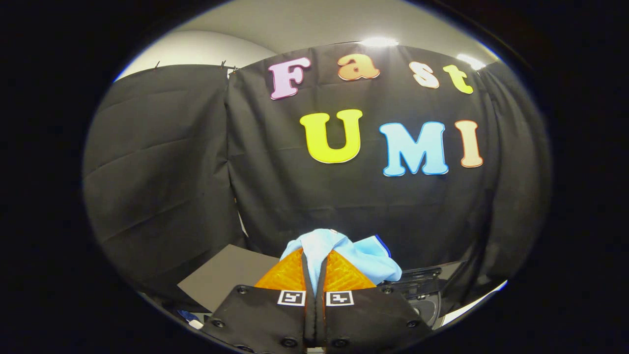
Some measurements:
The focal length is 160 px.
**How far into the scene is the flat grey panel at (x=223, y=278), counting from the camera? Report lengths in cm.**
30.9 centimetres

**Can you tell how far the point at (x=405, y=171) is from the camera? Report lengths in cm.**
73.7 centimetres

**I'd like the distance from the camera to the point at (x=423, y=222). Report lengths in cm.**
76.1 centimetres

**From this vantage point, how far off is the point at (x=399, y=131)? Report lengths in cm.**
69.2 centimetres

